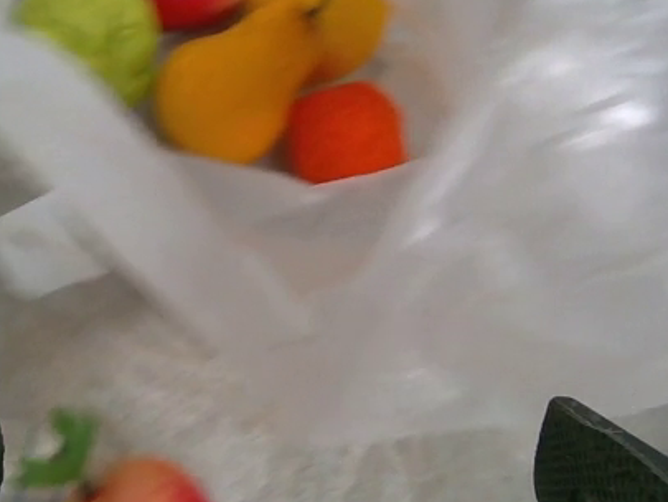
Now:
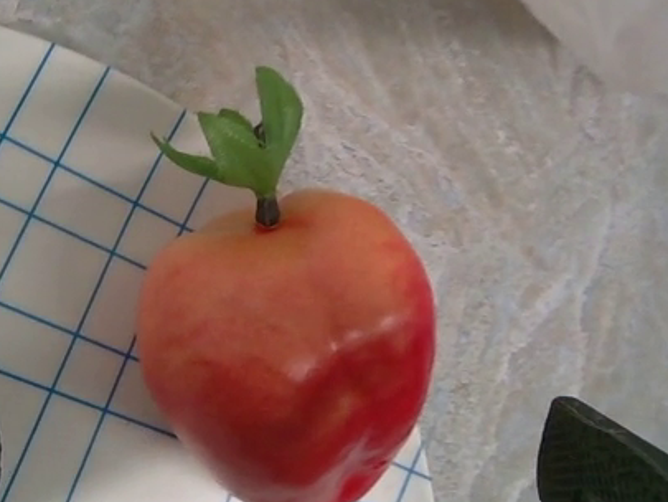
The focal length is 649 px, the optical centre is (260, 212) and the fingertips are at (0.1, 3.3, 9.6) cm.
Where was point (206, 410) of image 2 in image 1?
out of view
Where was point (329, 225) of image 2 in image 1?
[122, 487]
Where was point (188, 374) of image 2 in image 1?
out of view
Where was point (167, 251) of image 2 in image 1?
out of view
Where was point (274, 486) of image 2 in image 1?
out of view
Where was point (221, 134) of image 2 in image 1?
[49, 450]
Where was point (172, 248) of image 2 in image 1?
out of view
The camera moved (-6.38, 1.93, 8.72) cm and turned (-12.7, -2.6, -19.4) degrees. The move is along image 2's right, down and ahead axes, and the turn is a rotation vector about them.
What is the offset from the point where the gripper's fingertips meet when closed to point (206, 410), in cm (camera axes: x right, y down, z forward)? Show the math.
Same point in image 1: out of view, so can't triangulate
Depth by eye ≈ 11.2 cm
Right of the camera = (x - centre x) · depth / focal length = (206 - 260) · 11.2 / 649 = -0.9 cm
Down from the camera = (y - centre y) · depth / focal length = (410 - 212) · 11.2 / 649 = 3.4 cm
Offset = (right, down, depth) - fingertips = (-0.9, 3.4, 11.2) - (0.1, 3.3, 9.6) = (-1.0, 0.1, 1.6) cm
Would the fingertips close on that exact spot? maybe
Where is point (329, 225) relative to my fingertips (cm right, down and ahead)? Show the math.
Same point in image 1: (122, 487)
Lens distortion: small
Corrected for the turn = (122, 487) rotated by (12.7, 2.6, 19.4) degrees = (104, 279)
Parallax in x = 104 - 329 = -225 px
Pixels from centre = 104 - 260 = -156 px
Depth = (focal length · move right - pixels from centre · move ahead) / parallax = (649 · (-6.38) - (-156) · 8.72) / (-225) = (-4140.62 - (-1360.32)) / (-225) = -2780.3 / (-225) = 12.4 cm
Right of the camera = (x - centre x) · depth / focal length = (329 - 260) · 12.4 / 649 = 1.3 cm
Down from the camera = (y - centre y) · depth / focal length = (225 - 212) · 12.4 / 649 = 0.2 cm
Offset = (right, down, depth) - fingertips = (1.3, 0.2, 12.4) - (0.1, 3.3, 9.6) = (1.2, -3.1, 2.8) cm
Would the fingertips close on that exact spot? no
